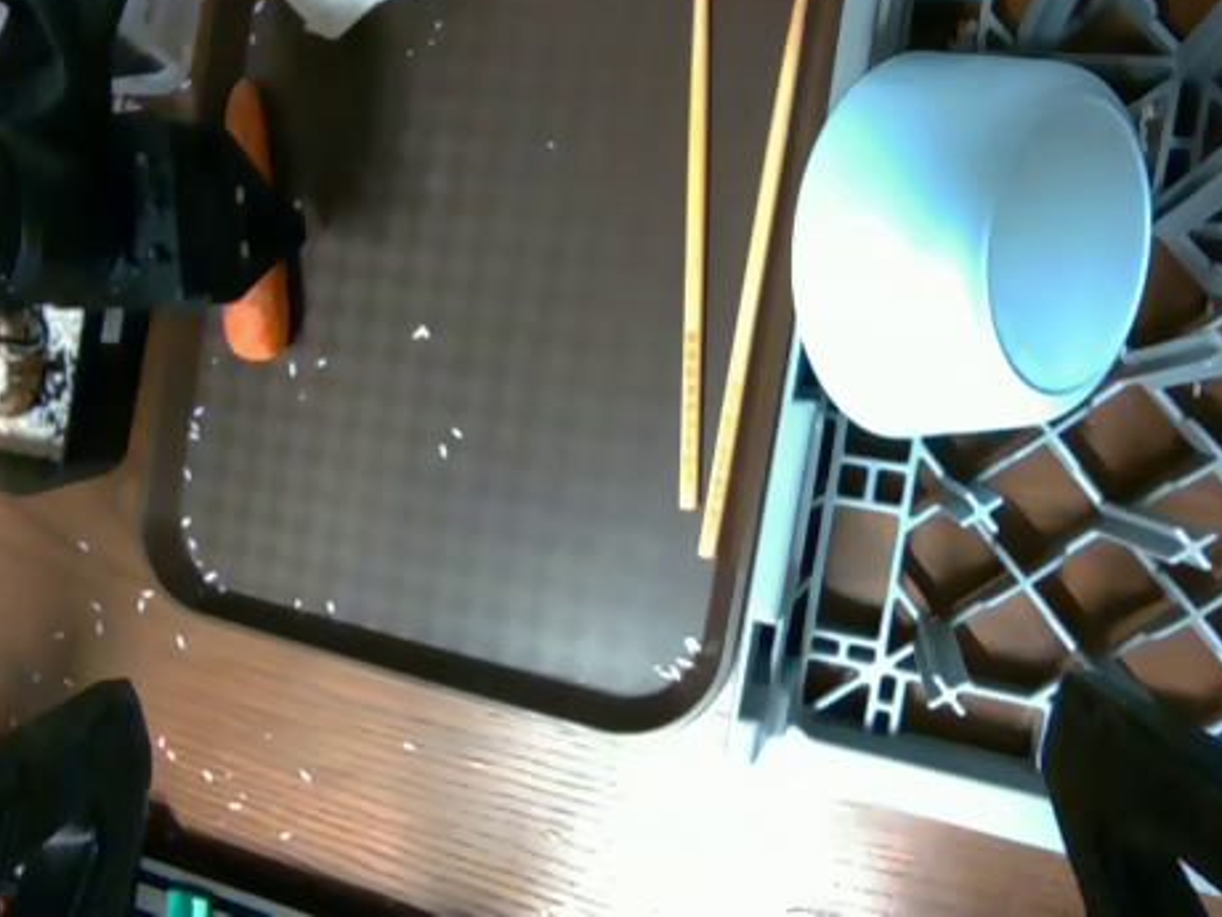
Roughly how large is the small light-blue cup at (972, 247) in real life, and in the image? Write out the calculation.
True span ≈ 10.4 cm
Opposite edges: (972, 54), (972, 431)
Span in the image = 431 - 54 = 377 px
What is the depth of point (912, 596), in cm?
32.7
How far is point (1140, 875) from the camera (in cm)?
7.9
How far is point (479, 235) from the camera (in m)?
0.383
